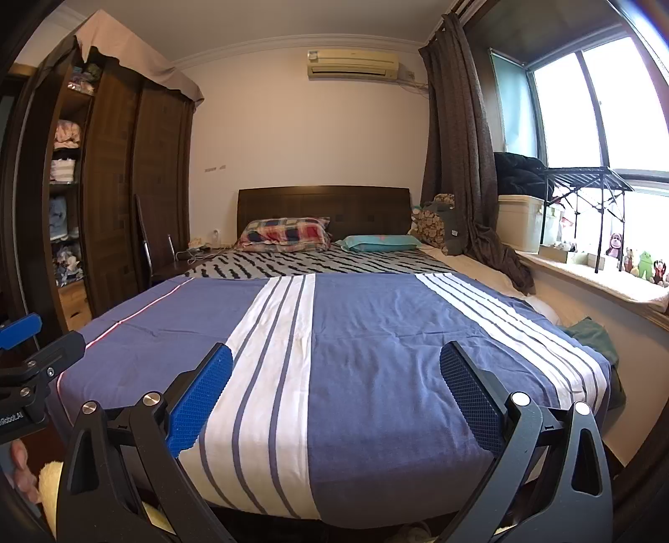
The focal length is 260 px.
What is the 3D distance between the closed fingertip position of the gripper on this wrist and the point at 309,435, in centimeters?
24.5

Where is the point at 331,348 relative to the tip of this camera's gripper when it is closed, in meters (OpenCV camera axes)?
(-0.005, 0.116, 0.391)

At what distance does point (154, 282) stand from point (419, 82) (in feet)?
9.151

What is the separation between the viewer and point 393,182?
2.090 m

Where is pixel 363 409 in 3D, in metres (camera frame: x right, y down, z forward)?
(0.044, 0.196, 0.337)

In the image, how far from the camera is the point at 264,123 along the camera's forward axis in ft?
6.358

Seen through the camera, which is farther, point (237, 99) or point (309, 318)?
point (237, 99)

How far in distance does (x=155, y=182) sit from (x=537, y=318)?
2.415 metres

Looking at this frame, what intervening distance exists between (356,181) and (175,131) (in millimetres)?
1715

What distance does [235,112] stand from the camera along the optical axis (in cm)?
189.7

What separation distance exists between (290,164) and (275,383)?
79.10 inches

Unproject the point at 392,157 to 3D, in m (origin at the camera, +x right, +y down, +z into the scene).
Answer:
(0.514, -1.020, 2.036)

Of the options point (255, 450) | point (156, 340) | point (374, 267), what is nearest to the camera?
point (255, 450)

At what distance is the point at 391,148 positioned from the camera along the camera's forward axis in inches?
79.32

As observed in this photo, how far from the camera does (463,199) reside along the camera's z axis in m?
1.489

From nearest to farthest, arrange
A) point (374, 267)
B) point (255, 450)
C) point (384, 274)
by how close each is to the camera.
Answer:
point (255, 450), point (384, 274), point (374, 267)

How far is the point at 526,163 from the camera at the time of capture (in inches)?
45.57

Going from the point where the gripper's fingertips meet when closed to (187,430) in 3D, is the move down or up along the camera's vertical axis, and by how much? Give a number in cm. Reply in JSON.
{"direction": "down", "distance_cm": 1.9}

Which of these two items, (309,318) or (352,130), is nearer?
(309,318)

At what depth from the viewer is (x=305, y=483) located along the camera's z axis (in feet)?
0.837

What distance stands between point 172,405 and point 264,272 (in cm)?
120.5

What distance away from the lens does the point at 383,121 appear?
194.8 centimetres

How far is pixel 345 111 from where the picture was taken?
1926mm

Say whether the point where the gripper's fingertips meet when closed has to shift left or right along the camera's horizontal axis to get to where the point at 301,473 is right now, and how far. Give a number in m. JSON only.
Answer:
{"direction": "left", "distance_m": 0.043}

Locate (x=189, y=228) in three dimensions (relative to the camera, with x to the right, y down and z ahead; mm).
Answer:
(-1372, -445, 2153)

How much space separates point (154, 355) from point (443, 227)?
178.0cm

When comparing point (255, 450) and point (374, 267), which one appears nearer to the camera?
point (255, 450)
